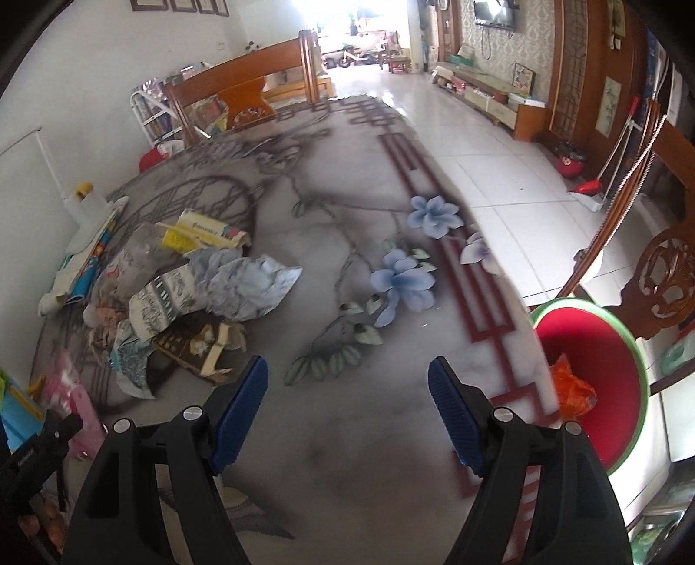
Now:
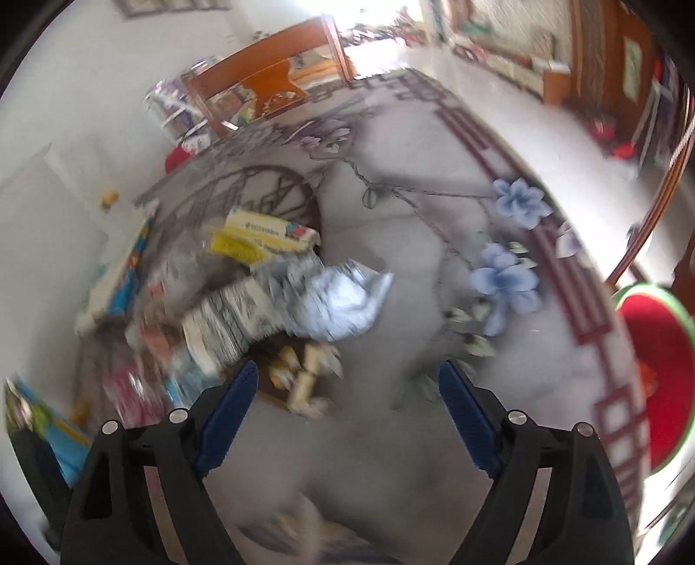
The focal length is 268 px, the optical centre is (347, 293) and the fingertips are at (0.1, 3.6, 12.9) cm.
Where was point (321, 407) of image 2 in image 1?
[226, 377]
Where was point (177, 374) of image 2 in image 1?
[119, 343]
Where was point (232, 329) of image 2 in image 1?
[165, 305]
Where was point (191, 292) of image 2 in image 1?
[142, 279]
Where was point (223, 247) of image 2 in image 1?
[172, 241]
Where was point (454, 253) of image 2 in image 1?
[358, 256]
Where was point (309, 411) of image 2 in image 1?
[217, 379]
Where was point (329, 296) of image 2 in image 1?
[240, 282]
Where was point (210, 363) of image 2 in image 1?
[146, 334]
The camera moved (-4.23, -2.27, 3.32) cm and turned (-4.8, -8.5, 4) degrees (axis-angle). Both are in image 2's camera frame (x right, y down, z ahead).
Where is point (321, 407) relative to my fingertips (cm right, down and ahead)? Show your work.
In image 1: (226, 377)
Lens distortion: significant, but it mostly cancels in the depth
Corrected for the turn = (226, 377) rotated by (4.8, 8.5, -4) degrees = (278, 356)
Parallax in y = 356 − 407 = -51 px
Pixels from centre = 356 − 293 = 63 px
Depth = (focal length × move down − pixels from centre × move ahead) ÷ parallax = (268 × (-2.27) − 63 × 3.32) ÷ (-51) = (-608.36 − 209.16) ÷ (-51) = -817.52 ÷ (-51) = 16.0 cm
Right of the camera ≈ -1.7 cm
Down from the camera ≈ 7.3 cm
Offset = (right, down, depth) − fingertips = (-1.7, 7.3, 16.0) − (0.1, 3.6, 12.9) = (-1.8, 3.7, 3.1) cm
Between the fingers? no
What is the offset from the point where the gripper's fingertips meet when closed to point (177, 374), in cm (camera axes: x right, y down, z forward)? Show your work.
In image 1: (119, 343)
Lens distortion: too large to triangulate
Depth by eye ≈ 18.3 cm
Right of the camera ≈ -14.2 cm
Down from the camera ≈ 6.8 cm
Offset = (right, down, depth) − fingertips = (-14.2, 6.8, 18.3) − (0.1, 3.6, 12.9) = (-14.3, 3.2, 5.4) cm
Between the fingers? no
